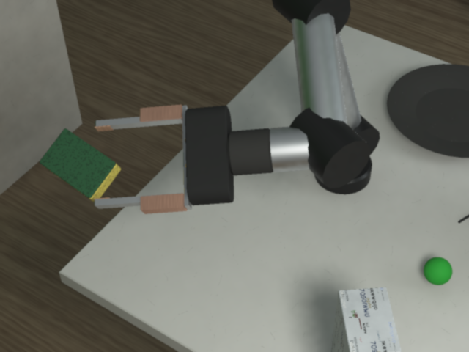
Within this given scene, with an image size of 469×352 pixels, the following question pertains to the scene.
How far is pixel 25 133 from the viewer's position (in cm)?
235.9

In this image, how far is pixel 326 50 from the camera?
1.052 meters

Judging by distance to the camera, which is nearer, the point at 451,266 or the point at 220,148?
the point at 220,148

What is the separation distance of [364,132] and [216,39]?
164.4 centimetres

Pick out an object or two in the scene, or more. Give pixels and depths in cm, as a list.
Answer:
- ball (437, 270): 122.5 cm

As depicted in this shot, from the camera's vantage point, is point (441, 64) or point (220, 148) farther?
point (441, 64)

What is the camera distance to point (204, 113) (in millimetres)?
1047

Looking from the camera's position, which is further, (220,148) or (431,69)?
(431,69)

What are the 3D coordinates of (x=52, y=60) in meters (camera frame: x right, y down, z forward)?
(-0.518, -0.328, 2.332)

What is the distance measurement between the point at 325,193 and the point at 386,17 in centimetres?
170.0

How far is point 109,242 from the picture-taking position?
1.326 m

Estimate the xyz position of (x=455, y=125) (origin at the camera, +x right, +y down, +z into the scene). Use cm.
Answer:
(40.2, -9.3, 149.2)

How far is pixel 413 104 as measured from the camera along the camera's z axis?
1.530 m

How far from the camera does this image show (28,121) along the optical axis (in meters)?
2.352

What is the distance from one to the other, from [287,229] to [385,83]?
0.416 m

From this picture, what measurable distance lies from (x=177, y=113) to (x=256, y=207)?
0.350 meters

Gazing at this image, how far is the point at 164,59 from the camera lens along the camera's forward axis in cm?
279.5

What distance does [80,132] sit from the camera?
2555mm
